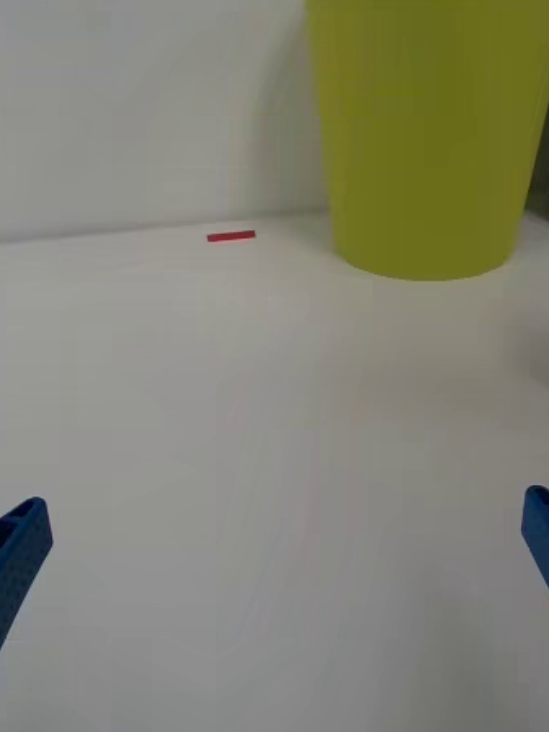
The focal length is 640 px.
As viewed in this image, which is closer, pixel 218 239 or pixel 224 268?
pixel 224 268

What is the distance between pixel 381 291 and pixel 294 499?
0.223 meters

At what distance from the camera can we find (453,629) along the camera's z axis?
0.254 meters

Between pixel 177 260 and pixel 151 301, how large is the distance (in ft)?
0.242

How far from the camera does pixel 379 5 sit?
387 millimetres

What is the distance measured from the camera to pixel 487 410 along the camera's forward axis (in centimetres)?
36.3

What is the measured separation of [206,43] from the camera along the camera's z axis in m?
0.545

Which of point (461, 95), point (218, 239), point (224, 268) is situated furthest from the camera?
point (218, 239)

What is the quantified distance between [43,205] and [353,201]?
30.6cm

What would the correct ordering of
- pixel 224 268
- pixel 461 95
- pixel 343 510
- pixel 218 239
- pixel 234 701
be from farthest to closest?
pixel 218 239 > pixel 224 268 > pixel 461 95 > pixel 343 510 > pixel 234 701

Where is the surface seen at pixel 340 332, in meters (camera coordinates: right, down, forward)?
(0.046, -0.024, 0.444)

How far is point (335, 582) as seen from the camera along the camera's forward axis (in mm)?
276

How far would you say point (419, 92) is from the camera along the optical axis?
16.34 inches

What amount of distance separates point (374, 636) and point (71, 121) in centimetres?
50.6

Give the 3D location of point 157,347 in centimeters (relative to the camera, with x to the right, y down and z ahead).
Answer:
(-8.0, -1.3, 44.6)

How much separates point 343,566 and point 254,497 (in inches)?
2.34

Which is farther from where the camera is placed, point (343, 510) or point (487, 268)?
point (487, 268)

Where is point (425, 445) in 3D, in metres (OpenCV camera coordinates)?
(0.081, 0.042, 0.343)

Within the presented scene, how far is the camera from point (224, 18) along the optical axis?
53.6 cm

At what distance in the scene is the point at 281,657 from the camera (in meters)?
0.250

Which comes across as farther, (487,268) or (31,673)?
(487,268)

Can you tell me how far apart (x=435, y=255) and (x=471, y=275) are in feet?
0.120

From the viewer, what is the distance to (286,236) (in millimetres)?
593
